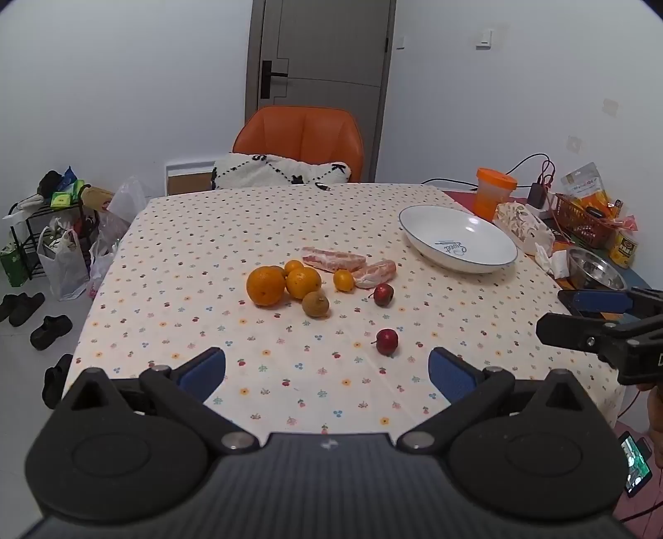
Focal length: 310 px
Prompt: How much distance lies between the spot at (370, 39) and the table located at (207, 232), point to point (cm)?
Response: 179.8

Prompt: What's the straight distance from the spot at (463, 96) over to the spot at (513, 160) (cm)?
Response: 41.7

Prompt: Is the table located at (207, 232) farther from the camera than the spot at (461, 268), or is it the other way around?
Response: table located at (207, 232)

